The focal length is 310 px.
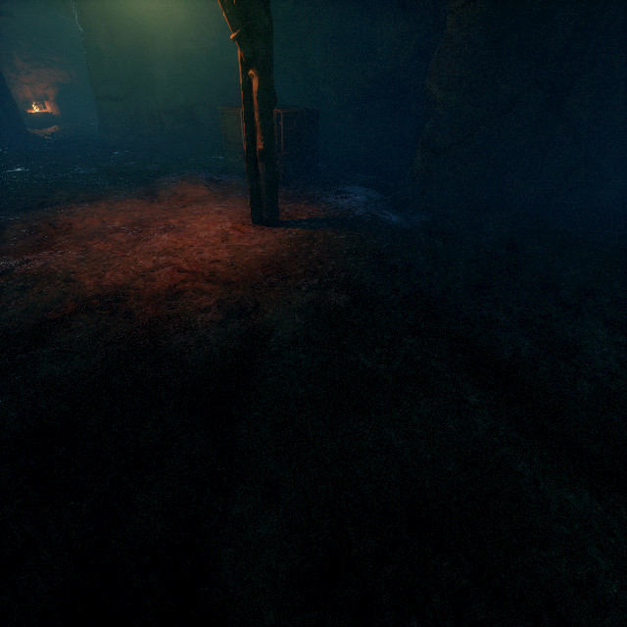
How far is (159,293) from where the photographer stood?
13.7 ft

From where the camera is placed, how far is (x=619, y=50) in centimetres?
651

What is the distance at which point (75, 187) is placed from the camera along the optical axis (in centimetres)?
752

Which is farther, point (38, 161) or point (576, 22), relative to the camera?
point (38, 161)

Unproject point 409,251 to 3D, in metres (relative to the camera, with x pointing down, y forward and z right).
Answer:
(-1.10, 5.57, 1.70)

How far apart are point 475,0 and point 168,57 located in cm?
1008

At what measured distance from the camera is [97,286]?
13.9 feet

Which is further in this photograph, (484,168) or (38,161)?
(38,161)

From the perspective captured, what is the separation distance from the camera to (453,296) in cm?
440

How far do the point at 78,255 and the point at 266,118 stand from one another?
3.69 meters

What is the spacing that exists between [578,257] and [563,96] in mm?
4431

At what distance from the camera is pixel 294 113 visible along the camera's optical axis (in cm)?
819

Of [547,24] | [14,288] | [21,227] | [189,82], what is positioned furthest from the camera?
[189,82]

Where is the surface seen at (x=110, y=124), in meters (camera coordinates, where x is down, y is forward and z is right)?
(-6.84, 11.38, -7.38)

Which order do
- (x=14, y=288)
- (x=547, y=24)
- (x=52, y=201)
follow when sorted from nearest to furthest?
(x=14, y=288) → (x=547, y=24) → (x=52, y=201)

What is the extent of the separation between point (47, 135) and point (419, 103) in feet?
54.7

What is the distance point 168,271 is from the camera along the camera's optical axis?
4.61m

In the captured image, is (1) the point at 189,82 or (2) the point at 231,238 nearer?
(2) the point at 231,238

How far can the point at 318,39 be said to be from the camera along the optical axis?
32.4ft

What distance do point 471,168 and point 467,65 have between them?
6.05ft

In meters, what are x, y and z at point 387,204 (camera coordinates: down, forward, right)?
(-2.69, 7.73, 1.82)

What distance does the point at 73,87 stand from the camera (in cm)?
1739

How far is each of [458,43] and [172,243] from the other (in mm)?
6492
